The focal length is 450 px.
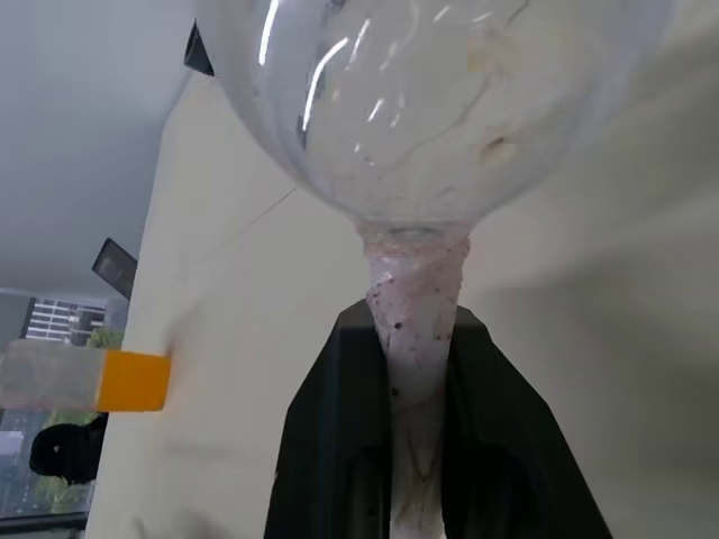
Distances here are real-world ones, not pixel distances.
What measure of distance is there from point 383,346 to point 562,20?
7.4 cm

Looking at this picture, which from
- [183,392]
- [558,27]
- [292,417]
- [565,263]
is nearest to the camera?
[292,417]

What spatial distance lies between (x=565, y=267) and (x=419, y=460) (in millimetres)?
74

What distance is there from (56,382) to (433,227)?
1.378 feet

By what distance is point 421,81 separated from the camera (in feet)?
0.23

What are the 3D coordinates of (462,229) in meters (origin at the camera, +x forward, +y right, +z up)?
(0.067, 0.017, 0.006)

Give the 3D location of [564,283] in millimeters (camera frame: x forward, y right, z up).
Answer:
(117, 56, -4)

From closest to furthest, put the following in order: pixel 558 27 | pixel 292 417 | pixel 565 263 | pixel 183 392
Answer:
1. pixel 292 417
2. pixel 558 27
3. pixel 565 263
4. pixel 183 392

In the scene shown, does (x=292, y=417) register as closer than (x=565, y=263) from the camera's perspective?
Yes

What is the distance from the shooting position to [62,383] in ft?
1.24

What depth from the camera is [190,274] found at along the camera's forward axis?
1.419 feet

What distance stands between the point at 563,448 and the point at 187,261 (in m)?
0.44

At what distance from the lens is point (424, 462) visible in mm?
69

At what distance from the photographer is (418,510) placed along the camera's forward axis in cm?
7.1

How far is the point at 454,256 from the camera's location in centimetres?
6.6

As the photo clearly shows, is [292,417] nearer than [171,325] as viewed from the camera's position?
Yes

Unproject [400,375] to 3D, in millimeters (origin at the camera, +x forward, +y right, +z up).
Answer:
(67, 7, -16)

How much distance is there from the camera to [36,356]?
14.97 inches

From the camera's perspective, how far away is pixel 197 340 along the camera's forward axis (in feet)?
1.22

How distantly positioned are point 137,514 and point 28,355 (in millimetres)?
174

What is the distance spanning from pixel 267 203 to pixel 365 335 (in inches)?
9.79

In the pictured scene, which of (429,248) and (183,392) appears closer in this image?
(429,248)

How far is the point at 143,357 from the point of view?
16.32 inches
